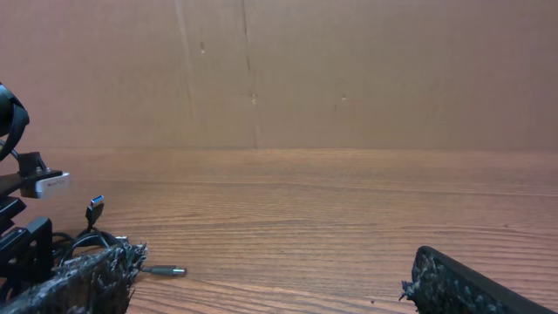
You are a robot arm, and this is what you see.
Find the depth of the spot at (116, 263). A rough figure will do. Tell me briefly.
Somewhere near 82 mm.
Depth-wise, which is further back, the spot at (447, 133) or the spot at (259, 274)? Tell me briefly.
That's the spot at (447, 133).
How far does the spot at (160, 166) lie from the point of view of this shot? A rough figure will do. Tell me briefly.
Maybe 609 mm.
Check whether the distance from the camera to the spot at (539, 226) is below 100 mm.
Nope.
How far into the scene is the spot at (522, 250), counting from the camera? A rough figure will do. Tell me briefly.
That's 323 mm.
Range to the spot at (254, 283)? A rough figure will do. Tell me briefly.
Around 312 mm.
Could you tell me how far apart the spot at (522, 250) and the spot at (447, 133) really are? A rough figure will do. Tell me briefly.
I get 296 mm.
